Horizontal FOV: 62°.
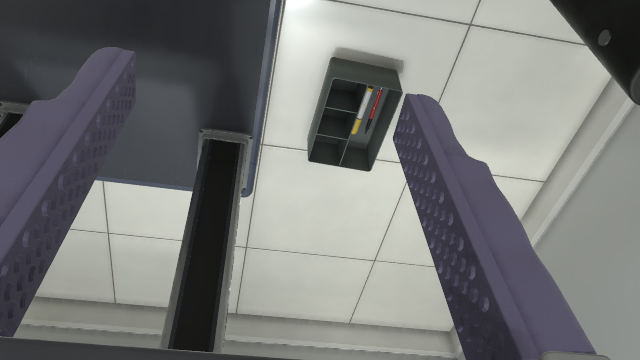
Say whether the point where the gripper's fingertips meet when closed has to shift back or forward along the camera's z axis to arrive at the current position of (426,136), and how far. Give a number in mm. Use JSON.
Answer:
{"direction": "back", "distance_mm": 22}

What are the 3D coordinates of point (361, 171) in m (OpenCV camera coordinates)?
(0.111, -0.023, 1.434)

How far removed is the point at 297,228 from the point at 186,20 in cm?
83.3

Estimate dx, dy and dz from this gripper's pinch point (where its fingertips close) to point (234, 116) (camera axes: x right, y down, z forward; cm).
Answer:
(-14.3, -9.1, 82.2)

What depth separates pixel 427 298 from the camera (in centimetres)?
182.9

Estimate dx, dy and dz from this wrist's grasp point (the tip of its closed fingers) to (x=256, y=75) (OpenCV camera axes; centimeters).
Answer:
(-9.5, -15.6, 76.5)

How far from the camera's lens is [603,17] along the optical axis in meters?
0.197

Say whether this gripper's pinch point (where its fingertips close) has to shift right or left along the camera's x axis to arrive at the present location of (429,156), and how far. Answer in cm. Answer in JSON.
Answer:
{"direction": "right", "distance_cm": 4.3}

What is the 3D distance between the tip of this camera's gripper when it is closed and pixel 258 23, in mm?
742

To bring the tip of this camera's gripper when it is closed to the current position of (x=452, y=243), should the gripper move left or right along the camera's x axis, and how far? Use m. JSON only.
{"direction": "right", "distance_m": 0.044}

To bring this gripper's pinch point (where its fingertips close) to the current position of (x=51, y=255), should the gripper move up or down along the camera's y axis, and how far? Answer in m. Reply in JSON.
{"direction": "down", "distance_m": 0.040}

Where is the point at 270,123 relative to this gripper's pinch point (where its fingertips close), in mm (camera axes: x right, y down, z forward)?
(-107, -113, 1154)

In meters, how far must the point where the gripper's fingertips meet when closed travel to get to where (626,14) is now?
0.126

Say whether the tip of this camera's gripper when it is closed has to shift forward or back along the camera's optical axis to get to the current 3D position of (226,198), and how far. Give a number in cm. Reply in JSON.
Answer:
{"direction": "forward", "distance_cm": 72.6}

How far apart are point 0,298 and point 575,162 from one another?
1.449 metres

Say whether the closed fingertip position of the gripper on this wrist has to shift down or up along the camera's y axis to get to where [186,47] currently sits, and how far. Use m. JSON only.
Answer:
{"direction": "up", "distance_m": 0.195}

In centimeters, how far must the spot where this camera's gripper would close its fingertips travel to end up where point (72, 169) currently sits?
7.0

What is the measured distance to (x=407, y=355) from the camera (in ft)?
6.162

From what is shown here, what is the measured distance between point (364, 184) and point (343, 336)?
0.670 m

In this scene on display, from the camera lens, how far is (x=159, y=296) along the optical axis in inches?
70.03
